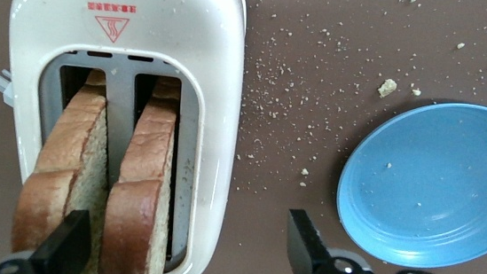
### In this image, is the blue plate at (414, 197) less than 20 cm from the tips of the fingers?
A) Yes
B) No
B) No

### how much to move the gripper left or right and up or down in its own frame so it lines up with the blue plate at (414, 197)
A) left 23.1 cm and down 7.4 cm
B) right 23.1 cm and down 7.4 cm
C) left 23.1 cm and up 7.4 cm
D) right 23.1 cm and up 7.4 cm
B) right 23.1 cm and down 7.4 cm

